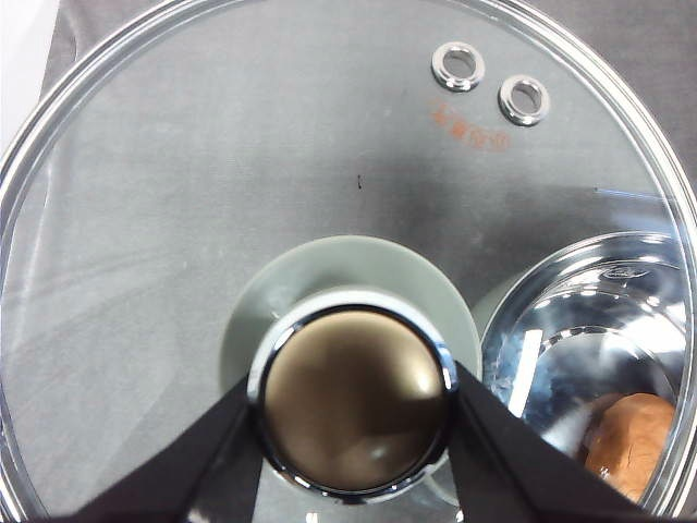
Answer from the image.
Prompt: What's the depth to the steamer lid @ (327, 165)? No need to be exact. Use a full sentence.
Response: As far as I can tell, the steamer lid @ (327, 165) is 526 mm from the camera.

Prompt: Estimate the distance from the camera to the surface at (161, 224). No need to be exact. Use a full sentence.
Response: Relative to the camera, the surface at (161, 224) sits at a depth of 517 mm.

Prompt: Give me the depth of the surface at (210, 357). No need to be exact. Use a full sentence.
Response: The estimated depth of the surface at (210, 357) from the camera is 475 mm.

